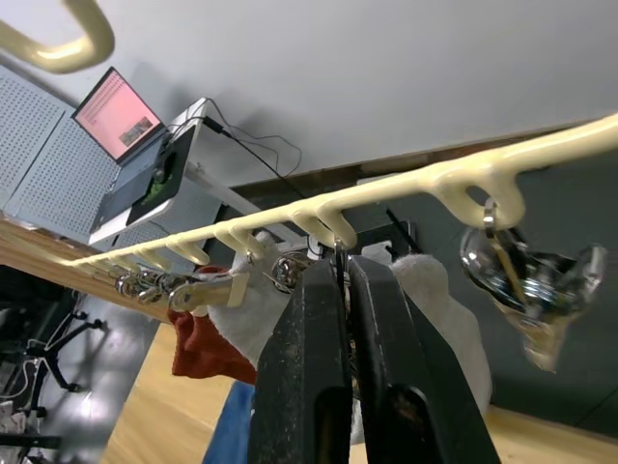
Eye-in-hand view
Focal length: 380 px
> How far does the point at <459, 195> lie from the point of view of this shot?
Around 0.086 m.
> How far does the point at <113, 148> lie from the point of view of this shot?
Around 1.335 m.
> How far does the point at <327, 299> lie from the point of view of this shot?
Around 0.075 m.
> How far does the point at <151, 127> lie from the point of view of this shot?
Around 1.231 m.
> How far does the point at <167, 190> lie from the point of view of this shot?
Around 1.012 m.
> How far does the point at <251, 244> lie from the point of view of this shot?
Around 0.128 m.
